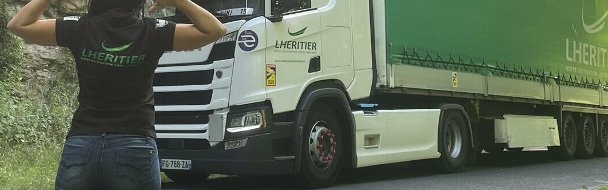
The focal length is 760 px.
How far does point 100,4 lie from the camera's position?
2.46 meters

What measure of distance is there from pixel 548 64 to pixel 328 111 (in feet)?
20.6

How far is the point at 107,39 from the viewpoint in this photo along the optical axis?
240 cm

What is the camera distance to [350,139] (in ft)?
28.7

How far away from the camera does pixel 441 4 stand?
10261mm

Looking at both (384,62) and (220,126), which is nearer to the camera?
(220,126)

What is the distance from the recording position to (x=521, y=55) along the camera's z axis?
41.0 ft

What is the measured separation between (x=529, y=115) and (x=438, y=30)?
379 cm

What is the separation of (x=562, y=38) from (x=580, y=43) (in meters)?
1.03

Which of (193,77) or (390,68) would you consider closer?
(193,77)

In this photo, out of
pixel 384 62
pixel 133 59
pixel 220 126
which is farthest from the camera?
pixel 384 62

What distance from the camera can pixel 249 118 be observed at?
7.65 m

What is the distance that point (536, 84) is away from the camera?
12.9 m

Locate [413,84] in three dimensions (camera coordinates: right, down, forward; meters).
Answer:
(1.38, -0.13, 9.60)

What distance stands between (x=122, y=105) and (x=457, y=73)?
8.66m

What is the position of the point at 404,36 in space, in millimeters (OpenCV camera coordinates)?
(1248, -724, 9463)

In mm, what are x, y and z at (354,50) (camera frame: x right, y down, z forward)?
(586, -514, 8785)

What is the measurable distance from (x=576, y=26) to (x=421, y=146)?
637cm

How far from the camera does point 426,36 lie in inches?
389

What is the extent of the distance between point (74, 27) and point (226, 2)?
5427 mm

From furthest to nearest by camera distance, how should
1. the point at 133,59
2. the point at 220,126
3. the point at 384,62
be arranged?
1. the point at 384,62
2. the point at 220,126
3. the point at 133,59

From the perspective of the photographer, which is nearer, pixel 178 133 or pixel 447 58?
pixel 178 133

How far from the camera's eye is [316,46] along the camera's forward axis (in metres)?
8.23
